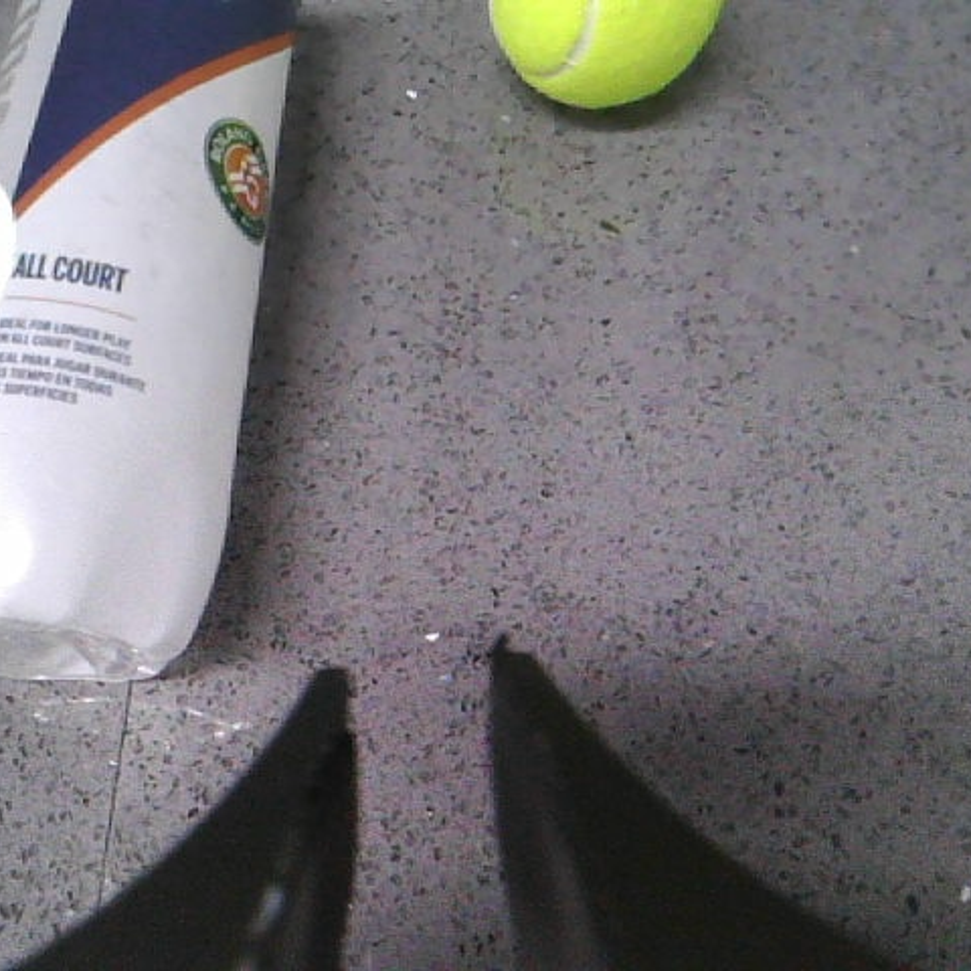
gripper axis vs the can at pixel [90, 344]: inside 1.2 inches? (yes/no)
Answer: no
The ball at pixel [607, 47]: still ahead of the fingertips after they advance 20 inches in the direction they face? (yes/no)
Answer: no
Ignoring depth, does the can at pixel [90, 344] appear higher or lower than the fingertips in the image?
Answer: higher
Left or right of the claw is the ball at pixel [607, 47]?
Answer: right
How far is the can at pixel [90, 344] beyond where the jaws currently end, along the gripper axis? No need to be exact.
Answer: about 10 centimeters
